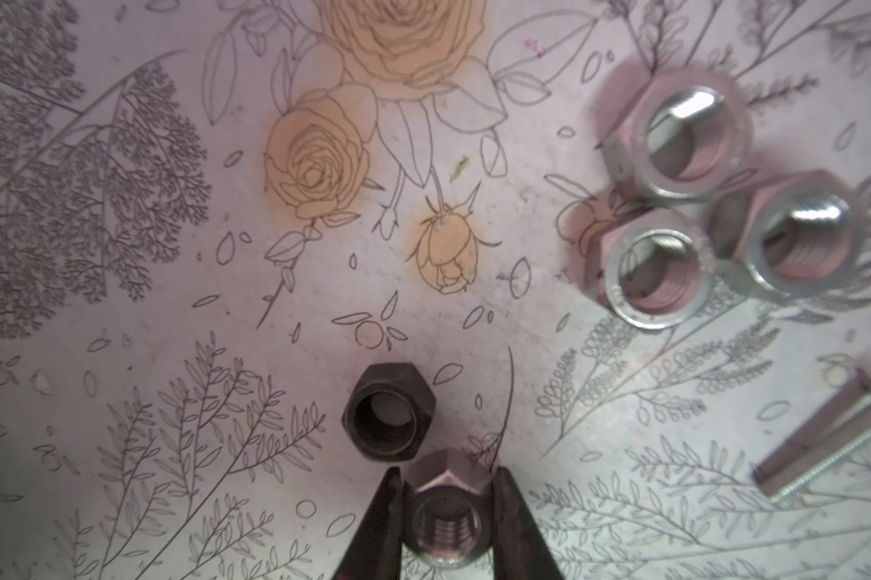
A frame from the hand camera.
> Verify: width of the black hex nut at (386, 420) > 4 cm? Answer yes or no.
no
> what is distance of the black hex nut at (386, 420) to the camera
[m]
0.090 m
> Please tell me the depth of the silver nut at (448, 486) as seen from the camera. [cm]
7.9 cm
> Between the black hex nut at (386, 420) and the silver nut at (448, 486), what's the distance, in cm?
2.2 cm
